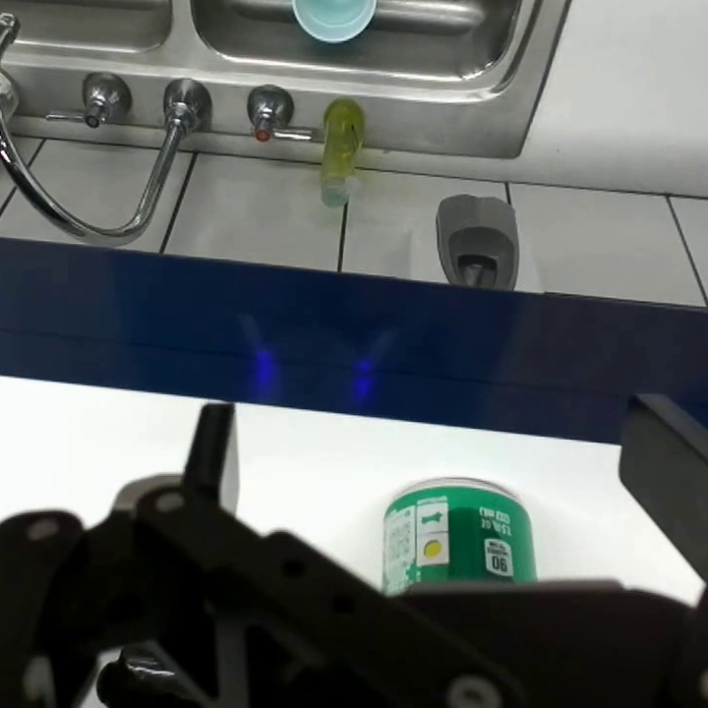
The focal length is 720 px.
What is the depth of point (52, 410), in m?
0.271
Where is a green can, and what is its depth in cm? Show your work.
Pixel: (456, 519)
Endpoints: (385, 539), (530, 525)
Size in pixels = sqrt((530 - 385)**2 + (539 - 525)**2) = 146 px
Physical size ~ 5.4 cm
Depth = focal length * physical size / size in pixels = 720 * 5.4 / 146 = 26.6 cm
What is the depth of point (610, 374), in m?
0.269
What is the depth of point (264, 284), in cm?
29.5
